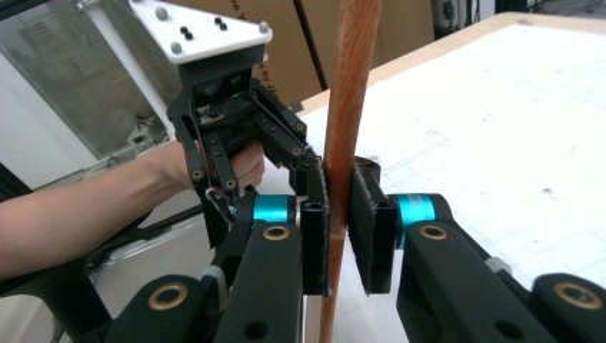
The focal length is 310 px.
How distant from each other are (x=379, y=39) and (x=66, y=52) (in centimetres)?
222.4

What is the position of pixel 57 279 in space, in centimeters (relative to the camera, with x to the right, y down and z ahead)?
(-30.8, 13.6, 38.6)

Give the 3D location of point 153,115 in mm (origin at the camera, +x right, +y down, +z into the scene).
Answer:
(-1223, -455, 2528)

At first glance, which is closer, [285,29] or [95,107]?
[285,29]

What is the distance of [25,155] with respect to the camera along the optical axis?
2.532 m

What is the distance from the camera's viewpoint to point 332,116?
0.090 metres

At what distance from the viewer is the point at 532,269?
197 millimetres

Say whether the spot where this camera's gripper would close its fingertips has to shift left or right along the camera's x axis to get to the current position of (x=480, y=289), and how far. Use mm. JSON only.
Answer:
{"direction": "right", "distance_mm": 21}

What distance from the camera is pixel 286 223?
0.071 meters

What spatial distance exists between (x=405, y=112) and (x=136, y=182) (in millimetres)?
324

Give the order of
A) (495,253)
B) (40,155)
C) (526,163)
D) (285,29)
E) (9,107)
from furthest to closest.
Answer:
(40,155) → (9,107) → (285,29) → (526,163) → (495,253)

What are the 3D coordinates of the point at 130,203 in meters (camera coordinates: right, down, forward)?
(-0.183, 0.035, 0.329)

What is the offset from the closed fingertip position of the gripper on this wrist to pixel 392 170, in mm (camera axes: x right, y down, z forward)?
(82, -7, 205)

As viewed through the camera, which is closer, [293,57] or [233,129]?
[233,129]

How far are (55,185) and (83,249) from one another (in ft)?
9.956

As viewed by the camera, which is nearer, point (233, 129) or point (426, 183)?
point (233, 129)

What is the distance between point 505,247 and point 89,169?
125.48 inches

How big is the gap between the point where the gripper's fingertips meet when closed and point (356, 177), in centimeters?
2.1

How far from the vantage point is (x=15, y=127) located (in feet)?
7.936

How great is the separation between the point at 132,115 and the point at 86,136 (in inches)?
16.81

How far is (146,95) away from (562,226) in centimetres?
228.8

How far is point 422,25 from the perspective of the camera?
1.928 metres

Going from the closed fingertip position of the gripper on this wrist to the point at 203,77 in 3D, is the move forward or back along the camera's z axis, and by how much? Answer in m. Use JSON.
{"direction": "forward", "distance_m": 0.076}

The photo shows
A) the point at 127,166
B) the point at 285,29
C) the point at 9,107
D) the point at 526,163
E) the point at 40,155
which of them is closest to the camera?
the point at 526,163

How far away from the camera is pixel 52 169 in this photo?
2.644 metres

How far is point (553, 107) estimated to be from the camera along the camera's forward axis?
30.9 cm

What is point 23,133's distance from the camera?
96.61 inches
